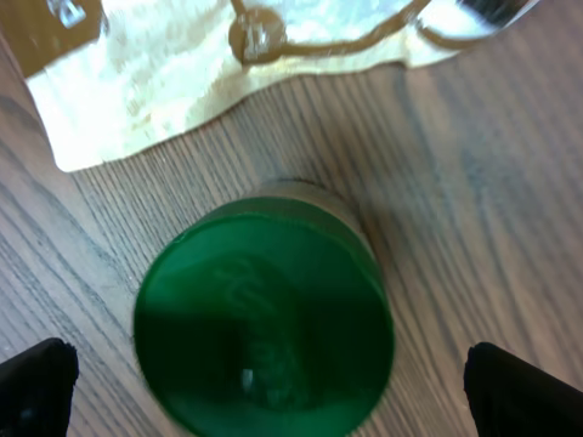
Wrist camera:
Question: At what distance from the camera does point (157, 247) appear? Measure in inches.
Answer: About 7.3 in.

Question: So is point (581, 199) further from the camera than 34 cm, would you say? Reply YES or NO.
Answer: NO.

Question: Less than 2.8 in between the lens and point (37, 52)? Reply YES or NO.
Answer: NO.

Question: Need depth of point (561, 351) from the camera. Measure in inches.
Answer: I'd estimate 6.8 in.

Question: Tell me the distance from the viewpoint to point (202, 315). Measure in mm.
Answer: Its depth is about 95 mm.

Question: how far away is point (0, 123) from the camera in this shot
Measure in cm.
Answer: It's roughly 18.3 cm from the lens.

